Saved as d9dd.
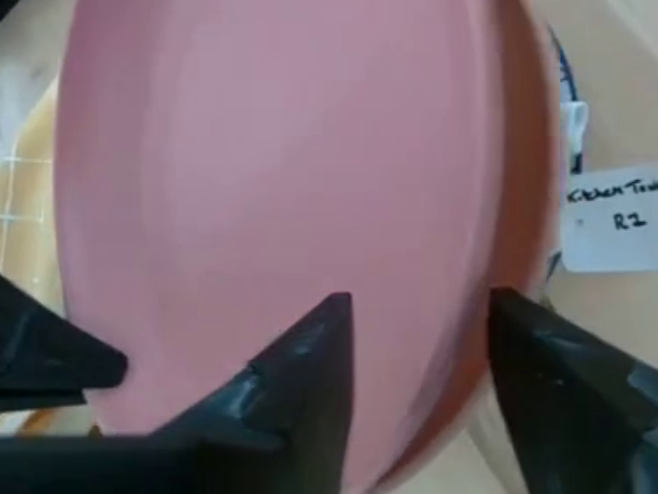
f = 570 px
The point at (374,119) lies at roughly 5.6 inches from the camera.
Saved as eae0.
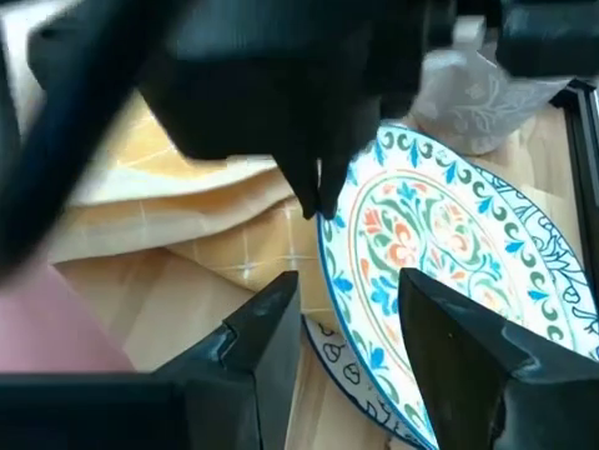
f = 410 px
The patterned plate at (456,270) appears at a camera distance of 10.7 inches.
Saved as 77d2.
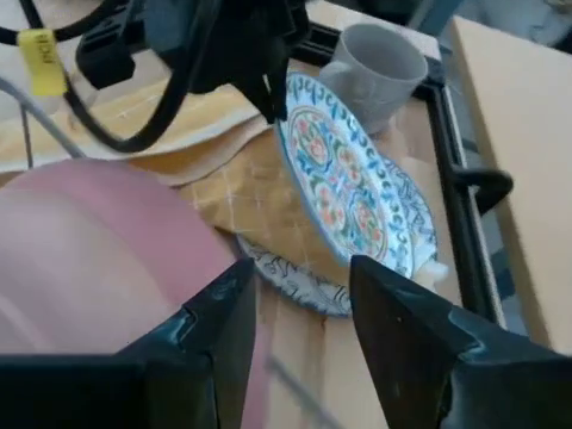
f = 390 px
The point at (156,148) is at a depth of 12.7 inches.
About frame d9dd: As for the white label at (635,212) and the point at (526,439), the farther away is the white label at (635,212).
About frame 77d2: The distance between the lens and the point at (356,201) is 14.3 inches.
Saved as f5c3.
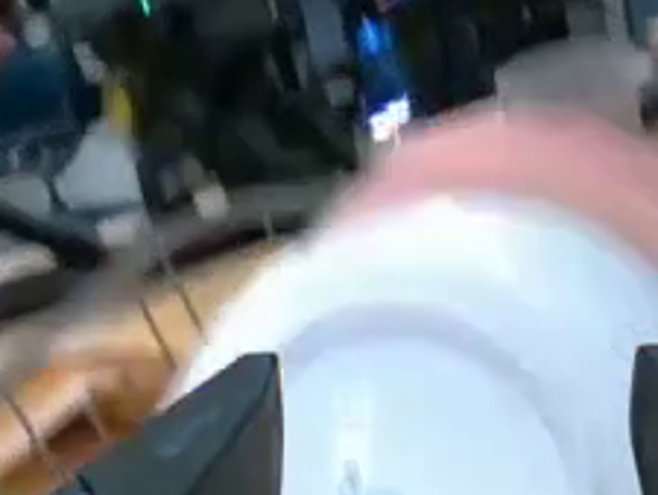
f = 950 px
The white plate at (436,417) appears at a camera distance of 11.4 inches.
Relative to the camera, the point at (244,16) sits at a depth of 23.6 inches.
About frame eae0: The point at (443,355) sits 3.0 inches from the camera.
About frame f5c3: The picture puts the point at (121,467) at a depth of 3.0 inches.
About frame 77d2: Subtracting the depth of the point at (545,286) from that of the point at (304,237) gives -3.7 inches.
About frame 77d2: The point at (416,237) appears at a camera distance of 15.3 inches.
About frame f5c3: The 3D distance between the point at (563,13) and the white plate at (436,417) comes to 93.7 inches.
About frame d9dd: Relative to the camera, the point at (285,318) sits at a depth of 6.4 inches.
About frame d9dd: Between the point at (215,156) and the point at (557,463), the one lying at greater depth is the point at (215,156).
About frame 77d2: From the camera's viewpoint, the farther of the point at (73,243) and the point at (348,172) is the point at (348,172).
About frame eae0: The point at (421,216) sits 11.0 inches from the camera.
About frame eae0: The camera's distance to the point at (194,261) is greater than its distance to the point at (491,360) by 7.7 inches.
